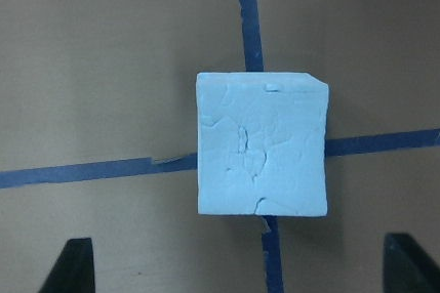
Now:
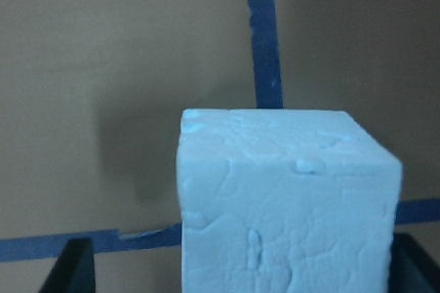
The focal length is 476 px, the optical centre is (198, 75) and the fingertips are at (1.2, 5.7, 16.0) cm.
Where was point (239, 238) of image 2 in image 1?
[234, 132]
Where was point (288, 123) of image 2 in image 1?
[265, 75]
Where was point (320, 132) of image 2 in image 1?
[285, 78]
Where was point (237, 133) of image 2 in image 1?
[232, 76]
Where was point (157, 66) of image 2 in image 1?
[180, 43]
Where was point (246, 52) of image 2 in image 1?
[238, 34]
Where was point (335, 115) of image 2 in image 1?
[298, 73]
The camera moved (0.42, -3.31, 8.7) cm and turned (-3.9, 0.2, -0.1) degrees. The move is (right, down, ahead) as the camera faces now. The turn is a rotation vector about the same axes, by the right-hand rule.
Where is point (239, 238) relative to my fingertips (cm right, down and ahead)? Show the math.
Match in image 1: (234, 132)
Lens distortion: small
Without the rotation = (234, 132) rotated by (3.9, -0.2, 0.1) degrees = (232, 99)
Shift in y = 99 - 238 = -139 px
Pixels from centre = 99 - 75 = 24 px
Depth = (focal length * move down - pixels from centre * move ahead) / shift = (476 * (-3.31) - 24 * 8.7) / (-139) = (-1575.56 - 208.8) / (-139) = -1784.36 / (-139) = 12.8 cm
Right of the camera = (x - centre x) * depth / focal length = (239 - 198) * 12.8 / 476 = 1.1 cm
Down from the camera = (y - centre y) * depth / focal length = (238 - 75) * 12.8 / 476 = 4.4 cm
Offset = (right, down, depth) - fingertips = (1.1, 4.4, 12.8) - (1.2, 5.7, 16.0) = (-0.1, -1.3, -3.2) cm
Between the fingers? maybe
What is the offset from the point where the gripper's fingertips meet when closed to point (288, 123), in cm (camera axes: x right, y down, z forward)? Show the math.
Match in image 1: (265, 75)
Lens distortion: small
Without the rotation = (265, 75) rotated by (3.9, -0.2, 0.1) degrees = (263, 43)
Shift in y = 43 - 123 = -80 px
Pixels from centre = 43 - 75 = -32 px
Depth = (focal length * move down - pixels from centre * move ahead) / shift = (476 * (-3.31) - (-32) * 8.7) / (-80) = (-1575.56 - (-278.4)) / (-80) = -1297.16 / (-80) = 16.2 cm
Right of the camera = (x - centre x) * depth / focal length = (288 - 198) * 16.2 / 476 = 3.1 cm
Down from the camera = (y - centre y) * depth / focal length = (123 - 75) * 16.2 / 476 = 1.6 cm
Offset = (right, down, depth) - fingertips = (3.1, 1.6, 16.2) - (1.2, 5.7, 16.0) = (1.9, -4.1, 0.2) cm
Between the fingers? no
